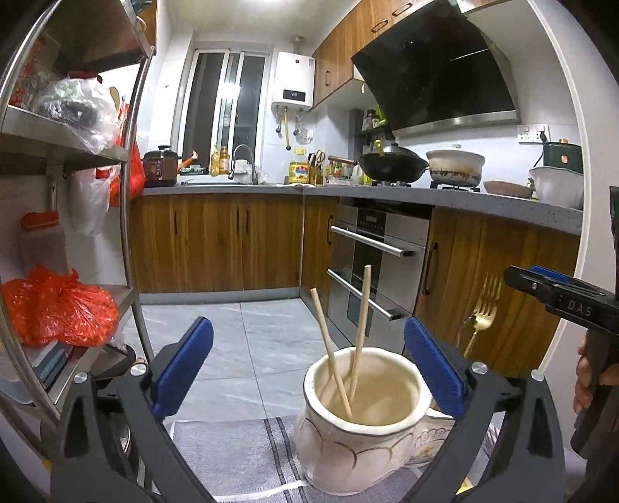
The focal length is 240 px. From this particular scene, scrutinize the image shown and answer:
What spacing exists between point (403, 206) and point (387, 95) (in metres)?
0.91

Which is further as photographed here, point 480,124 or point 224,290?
point 224,290

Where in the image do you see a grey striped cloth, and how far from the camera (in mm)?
(240,453), 169 mm

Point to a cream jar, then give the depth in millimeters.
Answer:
(359, 425), 100 millimeters

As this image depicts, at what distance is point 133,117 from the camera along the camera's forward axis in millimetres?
486

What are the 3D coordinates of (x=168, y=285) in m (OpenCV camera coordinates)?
(-0.912, 0.206, 1.381)

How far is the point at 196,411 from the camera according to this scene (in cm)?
67.0

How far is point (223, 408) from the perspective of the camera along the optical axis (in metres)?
0.71

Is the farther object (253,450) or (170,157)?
(170,157)

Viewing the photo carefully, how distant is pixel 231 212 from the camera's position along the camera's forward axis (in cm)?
141.3

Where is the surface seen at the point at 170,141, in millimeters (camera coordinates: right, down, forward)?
(-1073, -882, 1496)

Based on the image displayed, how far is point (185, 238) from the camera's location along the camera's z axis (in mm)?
1348

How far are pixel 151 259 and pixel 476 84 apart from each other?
2.01m

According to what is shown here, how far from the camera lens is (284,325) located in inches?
53.09

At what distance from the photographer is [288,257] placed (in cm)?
161.5

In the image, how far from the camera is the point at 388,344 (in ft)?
2.50

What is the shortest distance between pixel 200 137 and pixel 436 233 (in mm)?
2032

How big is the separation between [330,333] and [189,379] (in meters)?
1.22

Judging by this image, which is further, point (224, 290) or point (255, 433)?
point (224, 290)
